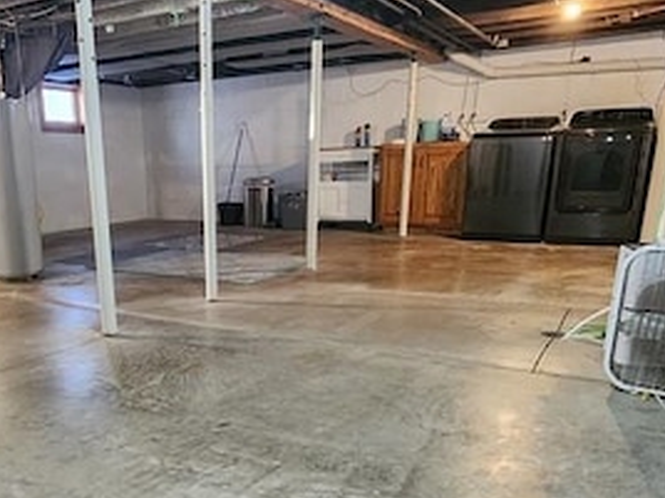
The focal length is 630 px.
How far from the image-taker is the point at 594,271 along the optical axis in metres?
6.31

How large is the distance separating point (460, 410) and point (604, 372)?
0.94 metres

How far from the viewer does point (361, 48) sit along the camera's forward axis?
8.96 metres

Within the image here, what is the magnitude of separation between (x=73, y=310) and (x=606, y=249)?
19.7 ft

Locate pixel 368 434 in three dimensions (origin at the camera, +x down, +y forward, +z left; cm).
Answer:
(73, 241, -13)

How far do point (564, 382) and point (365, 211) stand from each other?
6553 mm

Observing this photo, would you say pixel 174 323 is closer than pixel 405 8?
Yes

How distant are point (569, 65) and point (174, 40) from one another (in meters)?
4.72

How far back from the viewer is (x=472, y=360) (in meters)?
3.42

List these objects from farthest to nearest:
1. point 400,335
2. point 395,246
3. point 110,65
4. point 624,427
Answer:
point 110,65 → point 395,246 → point 400,335 → point 624,427

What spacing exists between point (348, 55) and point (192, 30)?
2695mm

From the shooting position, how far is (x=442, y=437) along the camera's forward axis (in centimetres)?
242

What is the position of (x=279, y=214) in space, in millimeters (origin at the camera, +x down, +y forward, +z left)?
(-450, 9954, 910)

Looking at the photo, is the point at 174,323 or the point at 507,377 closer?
the point at 507,377

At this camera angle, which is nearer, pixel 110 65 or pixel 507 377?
pixel 507 377

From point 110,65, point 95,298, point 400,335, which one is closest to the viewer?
point 400,335

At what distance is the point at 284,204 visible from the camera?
9837mm

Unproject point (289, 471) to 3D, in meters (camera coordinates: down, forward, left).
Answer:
(0.77, 2.05, 0.15)

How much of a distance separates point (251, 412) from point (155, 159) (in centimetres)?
998

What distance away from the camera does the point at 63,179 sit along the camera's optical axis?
971 centimetres

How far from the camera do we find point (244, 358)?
3338mm

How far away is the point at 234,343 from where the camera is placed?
11.9 feet

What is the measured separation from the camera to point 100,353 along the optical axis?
3.33 metres
